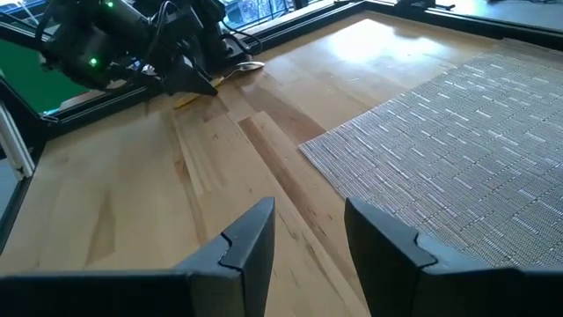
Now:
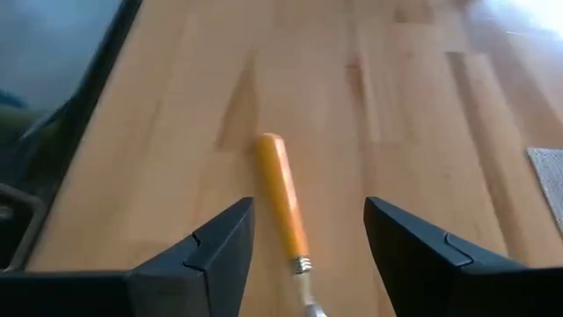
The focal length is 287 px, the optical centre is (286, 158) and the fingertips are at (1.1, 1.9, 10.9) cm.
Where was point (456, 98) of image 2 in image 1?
[249, 143]
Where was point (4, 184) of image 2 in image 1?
out of view
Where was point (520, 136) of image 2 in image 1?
[292, 142]
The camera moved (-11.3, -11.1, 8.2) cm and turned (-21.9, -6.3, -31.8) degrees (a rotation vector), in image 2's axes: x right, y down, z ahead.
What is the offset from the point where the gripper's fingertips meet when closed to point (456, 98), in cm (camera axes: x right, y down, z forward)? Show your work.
In image 1: (249, 143)
Lens distortion: small
Without the rotation = (249, 143) rotated by (21.9, 6.3, 31.8) degrees = (324, 20)
Disparity in x = 324 - 456 = -132 px
Pixels from centre = 324 - 286 = 38 px
Depth = (focal length * move right - pixels from centre * move ahead) / disparity = (287 * (-11.3) - 38 * 8.2) / (-132) = (-3243.1 - 311.6) / (-132) = -3554.7 / (-132) = 26.9 cm
Right of the camera: about 16.1 cm
Down from the camera: about -5.7 cm
Offset = (right, down, depth) - fingertips = (16.1, -5.7, 26.9) - (1.1, 1.9, 10.9) = (15.0, -7.6, 16.0) cm
Would closing now pinch that exact spot? no
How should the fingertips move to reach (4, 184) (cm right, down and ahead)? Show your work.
In image 1: out of view, so can't triangulate
Depth by eye: about 19.8 cm
Right of the camera: about -19.7 cm
Down from the camera: about 1.8 cm
Offset = (right, down, depth) - fingertips = (-19.7, 1.8, 19.8) - (1.1, 1.9, 10.9) = (-20.8, -0.1, 8.9) cm
Would closing now pinch that exact spot? no
